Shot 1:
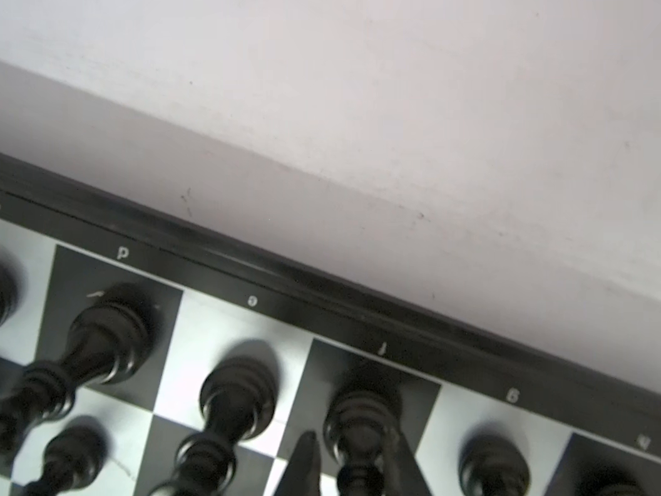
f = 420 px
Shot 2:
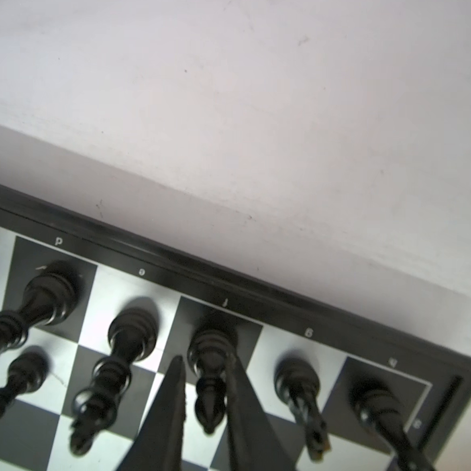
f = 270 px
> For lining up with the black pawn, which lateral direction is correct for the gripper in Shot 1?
Left.
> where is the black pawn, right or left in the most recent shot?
Left.
